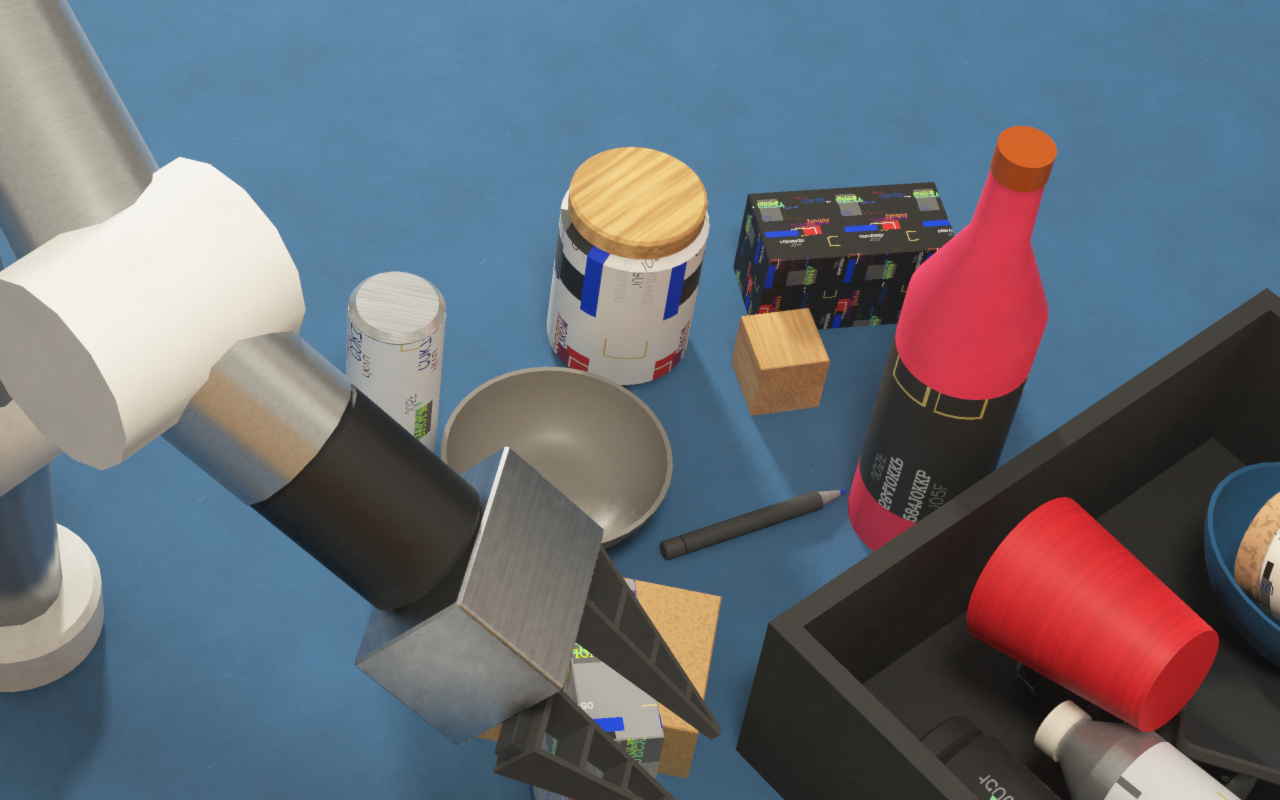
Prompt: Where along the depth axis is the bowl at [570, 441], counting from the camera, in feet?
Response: 4.8

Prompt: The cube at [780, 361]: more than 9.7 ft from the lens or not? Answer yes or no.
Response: No.

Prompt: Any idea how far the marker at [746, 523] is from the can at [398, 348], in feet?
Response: 0.8

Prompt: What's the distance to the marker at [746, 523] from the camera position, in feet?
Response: 4.7

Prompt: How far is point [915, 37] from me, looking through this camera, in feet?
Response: 5.8

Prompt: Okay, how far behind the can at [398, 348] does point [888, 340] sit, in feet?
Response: 0.7

